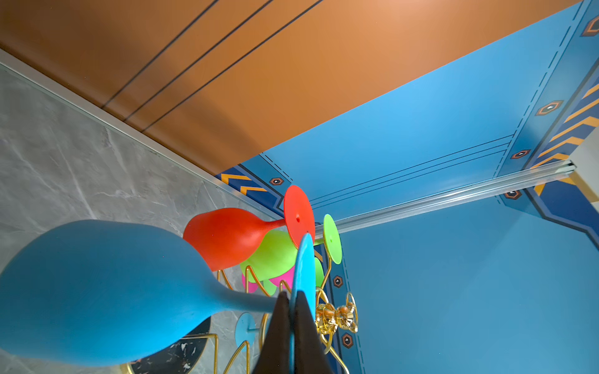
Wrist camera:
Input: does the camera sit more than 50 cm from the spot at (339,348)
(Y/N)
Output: Y
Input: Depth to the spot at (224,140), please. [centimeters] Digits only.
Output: 49.8
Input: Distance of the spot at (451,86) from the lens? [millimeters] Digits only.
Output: 424
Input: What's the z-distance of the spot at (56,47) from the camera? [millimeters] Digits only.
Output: 312
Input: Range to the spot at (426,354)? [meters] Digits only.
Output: 0.684
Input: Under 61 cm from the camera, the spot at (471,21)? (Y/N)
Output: Y
